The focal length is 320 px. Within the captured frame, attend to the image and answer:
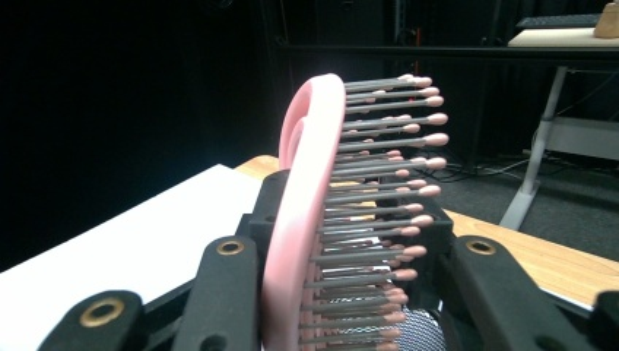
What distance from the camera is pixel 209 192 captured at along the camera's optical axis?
19.29 inches

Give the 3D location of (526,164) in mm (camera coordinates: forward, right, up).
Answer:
(1733, 1196, 59)

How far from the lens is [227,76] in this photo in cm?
130.6

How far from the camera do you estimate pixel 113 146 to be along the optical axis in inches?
41.65

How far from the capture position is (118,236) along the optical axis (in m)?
0.412

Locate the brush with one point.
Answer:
(304, 220)

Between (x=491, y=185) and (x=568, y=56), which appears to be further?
(x=491, y=185)

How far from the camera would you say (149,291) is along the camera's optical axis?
32.7cm

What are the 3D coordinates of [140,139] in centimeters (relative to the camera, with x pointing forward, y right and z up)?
(112.1, -59.5, 12.6)

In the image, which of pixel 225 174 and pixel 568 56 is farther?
pixel 568 56

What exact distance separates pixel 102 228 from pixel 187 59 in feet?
2.991

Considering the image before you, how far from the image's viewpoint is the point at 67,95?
0.931 metres

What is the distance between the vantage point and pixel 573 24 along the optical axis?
1.018 metres

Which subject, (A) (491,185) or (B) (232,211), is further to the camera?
(A) (491,185)

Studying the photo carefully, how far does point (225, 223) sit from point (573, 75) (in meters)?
1.631

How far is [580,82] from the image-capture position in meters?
1.323

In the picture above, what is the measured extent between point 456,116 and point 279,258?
169.1cm

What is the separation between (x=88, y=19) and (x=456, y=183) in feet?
5.520
